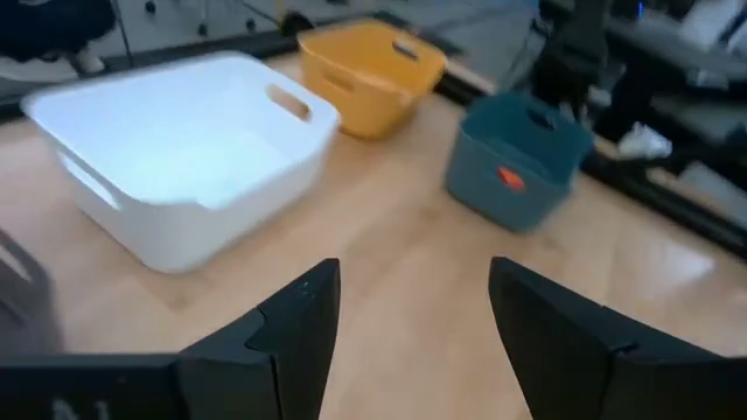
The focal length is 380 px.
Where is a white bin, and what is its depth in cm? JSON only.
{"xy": [188, 156], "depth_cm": 36.4}
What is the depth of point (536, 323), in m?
0.079
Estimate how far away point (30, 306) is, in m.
0.210
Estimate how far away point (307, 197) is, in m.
0.379
